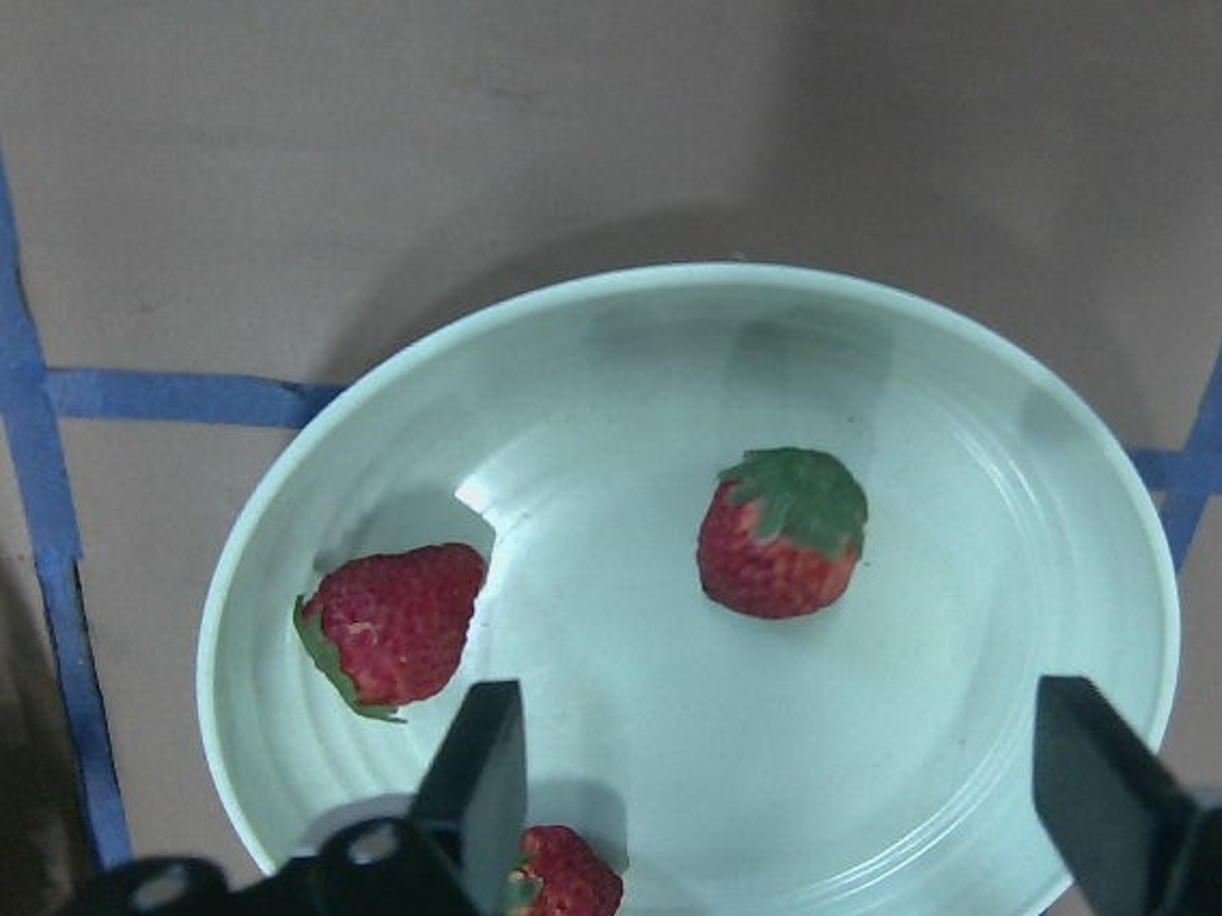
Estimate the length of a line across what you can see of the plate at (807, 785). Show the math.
Actual size ≈ 18.8 cm
Edge pixels: (203, 627), (1177, 627)
Apparent size = 1177 − 203 = 974 px
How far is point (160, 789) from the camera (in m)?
0.237
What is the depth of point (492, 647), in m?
0.215
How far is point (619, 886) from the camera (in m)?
0.242
